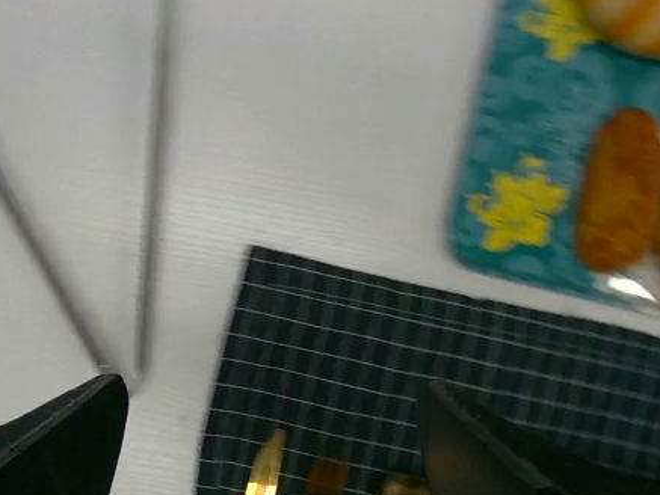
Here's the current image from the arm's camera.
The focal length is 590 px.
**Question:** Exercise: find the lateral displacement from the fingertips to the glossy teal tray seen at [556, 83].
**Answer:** 0.173 metres to the right.

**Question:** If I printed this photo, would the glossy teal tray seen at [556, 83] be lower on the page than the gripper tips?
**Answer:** No.

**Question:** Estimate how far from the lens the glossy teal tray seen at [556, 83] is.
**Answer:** 0.377 metres.

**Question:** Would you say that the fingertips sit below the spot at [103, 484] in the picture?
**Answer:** No.

